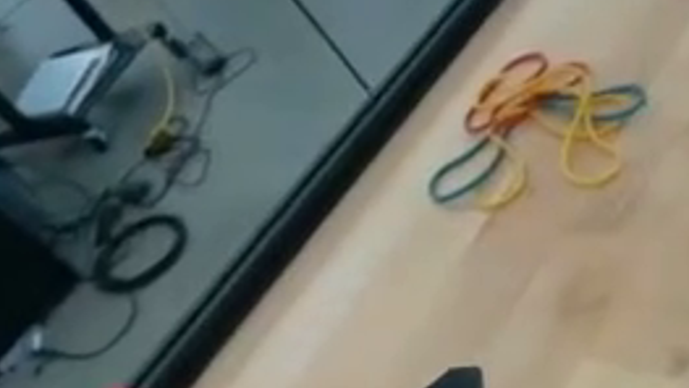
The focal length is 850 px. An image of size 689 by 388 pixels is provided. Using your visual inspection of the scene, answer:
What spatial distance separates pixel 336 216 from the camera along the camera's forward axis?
51.1 centimetres

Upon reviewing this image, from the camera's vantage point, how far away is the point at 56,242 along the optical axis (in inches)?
108.12

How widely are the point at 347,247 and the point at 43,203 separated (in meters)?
2.82

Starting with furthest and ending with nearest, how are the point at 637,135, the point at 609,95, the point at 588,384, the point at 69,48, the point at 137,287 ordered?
1. the point at 69,48
2. the point at 137,287
3. the point at 609,95
4. the point at 637,135
5. the point at 588,384

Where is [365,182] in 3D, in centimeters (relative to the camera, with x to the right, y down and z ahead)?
(1.5, -0.7, 52.0)

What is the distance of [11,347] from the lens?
252.3 cm

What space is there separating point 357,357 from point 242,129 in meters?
2.40

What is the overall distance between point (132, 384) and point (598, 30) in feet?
1.08

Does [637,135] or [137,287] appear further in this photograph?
[137,287]

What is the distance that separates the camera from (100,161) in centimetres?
315.0

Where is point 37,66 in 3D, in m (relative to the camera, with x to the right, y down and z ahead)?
(-1.185, -0.495, 3.802)

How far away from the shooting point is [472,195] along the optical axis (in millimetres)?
455

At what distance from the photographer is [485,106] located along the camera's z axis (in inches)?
20.10

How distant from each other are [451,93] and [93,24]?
3.37 metres

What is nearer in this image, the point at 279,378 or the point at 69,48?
the point at 279,378

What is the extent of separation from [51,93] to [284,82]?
1.06m

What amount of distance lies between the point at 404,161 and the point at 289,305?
0.366 ft

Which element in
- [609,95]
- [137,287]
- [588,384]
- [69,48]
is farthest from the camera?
[69,48]

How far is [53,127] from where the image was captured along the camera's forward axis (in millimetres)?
3362

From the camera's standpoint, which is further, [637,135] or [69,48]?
[69,48]

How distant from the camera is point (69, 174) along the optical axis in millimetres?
3199

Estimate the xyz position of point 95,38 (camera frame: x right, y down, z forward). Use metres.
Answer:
(-0.954, -0.610, 3.749)

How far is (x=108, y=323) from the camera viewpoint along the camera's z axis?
92.21 inches
